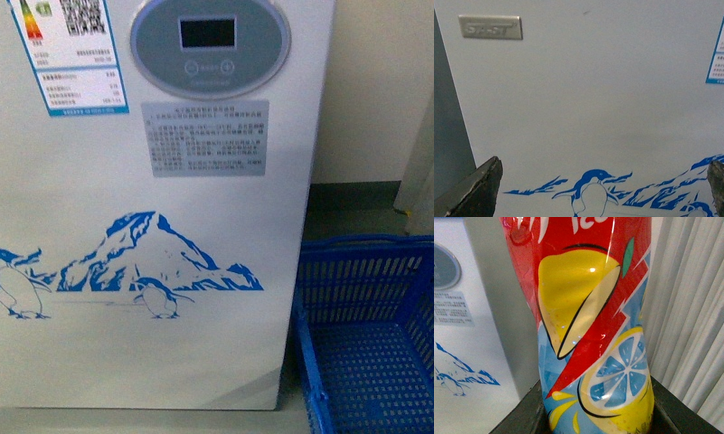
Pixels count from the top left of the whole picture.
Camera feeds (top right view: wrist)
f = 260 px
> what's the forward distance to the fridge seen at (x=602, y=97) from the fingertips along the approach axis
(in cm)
20.3
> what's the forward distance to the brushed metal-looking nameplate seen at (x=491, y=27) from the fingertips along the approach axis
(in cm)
21.6
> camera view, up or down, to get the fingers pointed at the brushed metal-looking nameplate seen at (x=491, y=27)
up
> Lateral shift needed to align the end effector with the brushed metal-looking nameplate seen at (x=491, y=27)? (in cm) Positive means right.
-10.8
